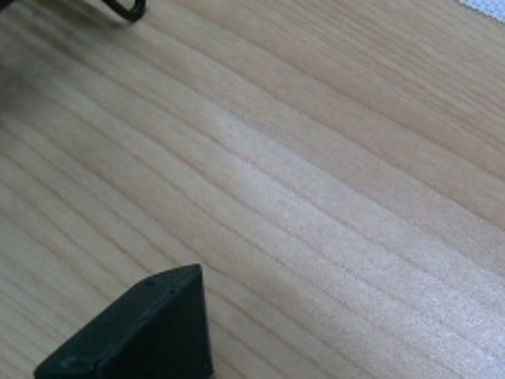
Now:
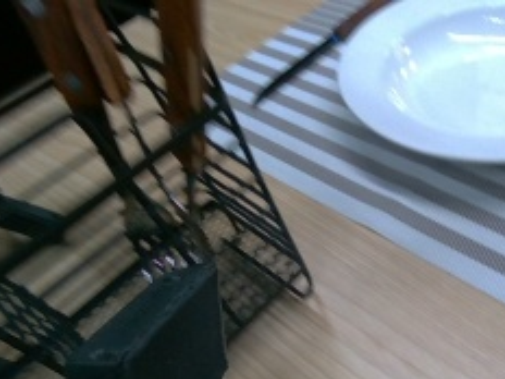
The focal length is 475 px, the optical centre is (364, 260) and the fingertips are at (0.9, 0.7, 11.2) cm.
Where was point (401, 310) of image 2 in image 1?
[314, 36]
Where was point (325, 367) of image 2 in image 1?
[169, 136]
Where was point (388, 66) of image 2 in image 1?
out of view
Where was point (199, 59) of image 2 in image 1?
out of view
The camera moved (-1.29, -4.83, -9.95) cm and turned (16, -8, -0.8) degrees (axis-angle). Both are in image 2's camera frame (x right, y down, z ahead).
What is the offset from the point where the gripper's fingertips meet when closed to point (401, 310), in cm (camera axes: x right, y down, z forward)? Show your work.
Match in image 1: (314, 36)
Lens distortion: small
With the camera's turn undone = (314, 36) rotated by (-16, 8, 0.8) degrees = (384, 183)
Shift in y = 183 − 310 = -127 px
Pixels from centre = 183 − 260 = -77 px
Depth = (focal length × move down − pixels from centre × move ahead) / shift = (475 × (-4.83) − (-77) × (-9.95)) / (-127) = (-2294.25 − 766.15) / (-127) = -3060.4 / (-127) = 24.1 cm
Right of the camera = (x − centre x) × depth / focal length = (401 − 364) × 24.1 / 475 = 1.9 cm
Down from the camera = (y − centre y) × depth / focal length = (310 − 260) × 24.1 / 475 = 2.5 cm
Offset = (right, down, depth) − fingertips = (1.9, 2.5, 24.1) − (0.9, 0.7, 11.2) = (1.0, 1.8, 12.9) cm
Would the fingertips close on that exact spot? no
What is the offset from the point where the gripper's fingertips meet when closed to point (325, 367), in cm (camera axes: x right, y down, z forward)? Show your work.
Match in image 1: (169, 136)
Lens distortion: small
With the camera's turn undone = (169, 136) rotated by (-16, 8, 0.8) degrees = (249, 272)
Shift in y = 272 − 367 = -95 px
Pixels from centre = 272 − 260 = 12 px
Depth = (focal length × move down − pixels from centre × move ahead) / shift = (475 × (-4.83) − 12 × (-9.95)) / (-95) = (-2294.25 − (-119.4)) / (-95) = -2174.85 / (-95) = 22.9 cm
Right of the camera = (x − centre x) × depth / focal length = (325 − 364) × 22.9 / 475 = -1.9 cm
Down from the camera = (y − centre y) × depth / focal length = (367 − 260) × 22.9 / 475 = 5.2 cm
Offset = (right, down, depth) − fingertips = (-1.9, 5.2, 22.9) − (0.9, 0.7, 11.2) = (-2.8, 4.5, 11.7) cm
Would the fingertips close on that exact spot? no
